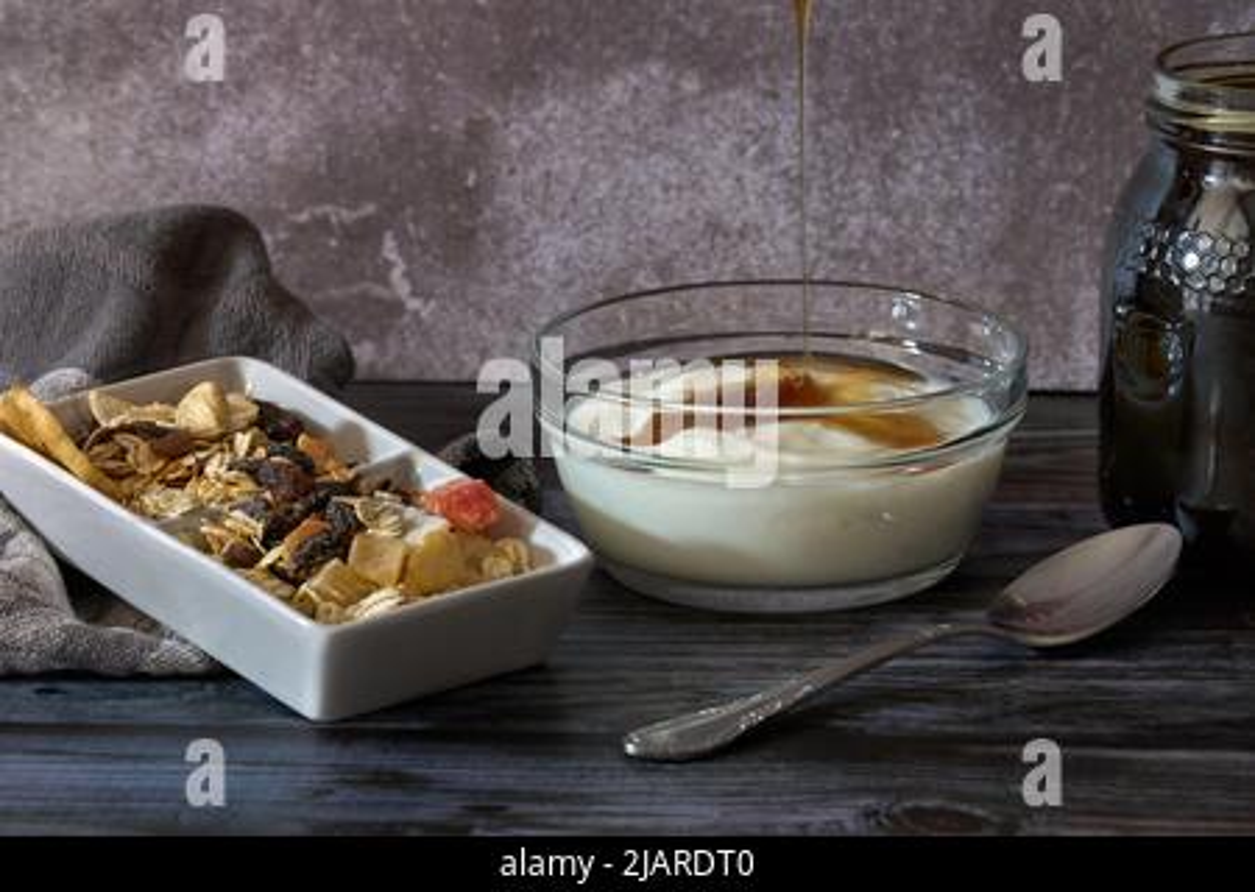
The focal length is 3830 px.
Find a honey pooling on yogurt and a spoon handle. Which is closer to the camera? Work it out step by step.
Honey pooling on yogurt: at (793, 397), depth ~ 100.0 cm
Spoon handle: at (773, 701), depth ~ 90.5 cm
Comparison: 90.5 < 100.0
Closer to the camera: spoon handle
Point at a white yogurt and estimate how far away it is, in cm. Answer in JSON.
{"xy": [785, 500], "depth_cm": 94.9}
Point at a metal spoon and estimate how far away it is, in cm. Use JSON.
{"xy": [1013, 614], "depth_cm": 95.1}
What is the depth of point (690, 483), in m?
0.954
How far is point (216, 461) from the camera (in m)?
0.998
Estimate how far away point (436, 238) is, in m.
1.171
